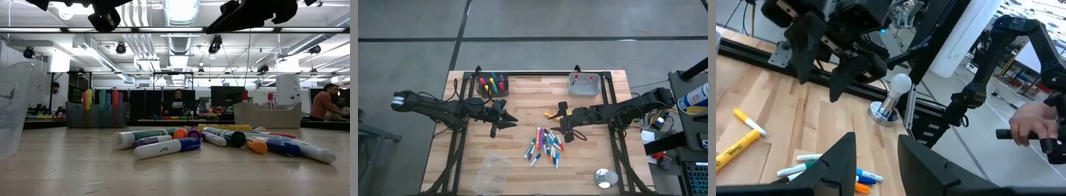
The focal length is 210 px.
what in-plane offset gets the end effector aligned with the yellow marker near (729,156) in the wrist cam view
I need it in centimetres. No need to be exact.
Left: 22 centimeters, down: 14 centimeters
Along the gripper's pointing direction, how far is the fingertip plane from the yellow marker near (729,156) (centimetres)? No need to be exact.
20 centimeters
